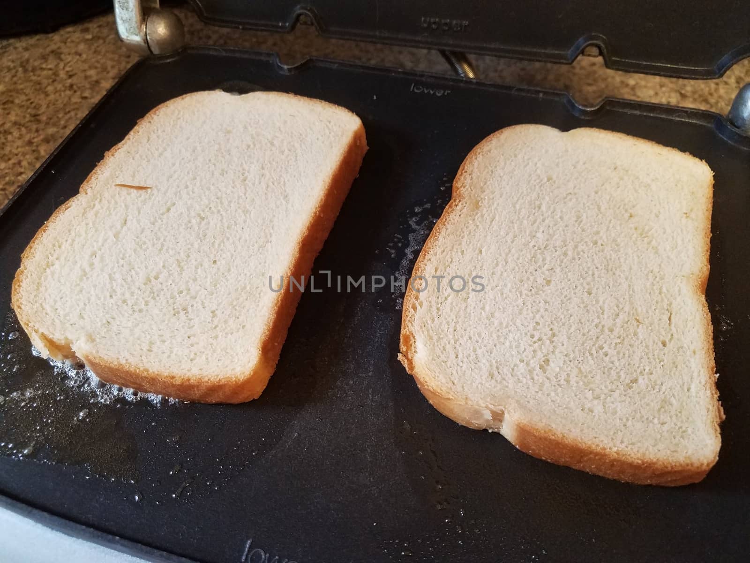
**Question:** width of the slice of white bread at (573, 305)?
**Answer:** 0.115 m

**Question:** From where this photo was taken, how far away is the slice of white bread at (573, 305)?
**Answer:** 0.250 m

